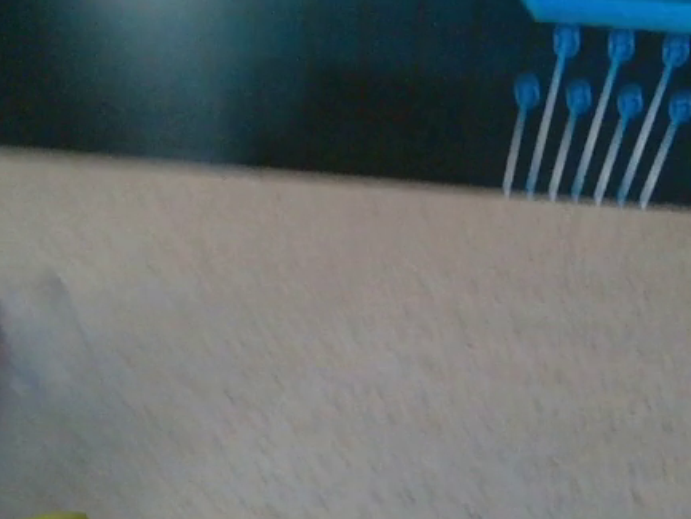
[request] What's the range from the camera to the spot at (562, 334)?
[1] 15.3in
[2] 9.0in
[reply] 1
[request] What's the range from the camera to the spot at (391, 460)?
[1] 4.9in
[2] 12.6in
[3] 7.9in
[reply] 2
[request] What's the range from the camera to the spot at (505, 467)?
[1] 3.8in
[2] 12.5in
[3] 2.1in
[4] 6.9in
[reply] 2
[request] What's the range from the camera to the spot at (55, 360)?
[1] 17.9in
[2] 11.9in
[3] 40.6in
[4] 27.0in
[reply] 2
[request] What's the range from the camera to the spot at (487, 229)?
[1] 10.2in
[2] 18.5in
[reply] 2
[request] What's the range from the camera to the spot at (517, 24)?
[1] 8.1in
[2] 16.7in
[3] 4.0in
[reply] 2
